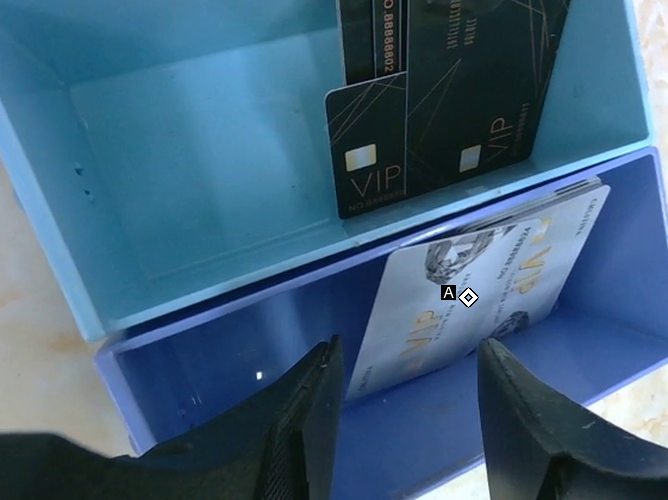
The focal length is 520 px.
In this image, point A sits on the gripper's right.
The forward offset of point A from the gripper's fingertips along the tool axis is 3.0 centimeters.
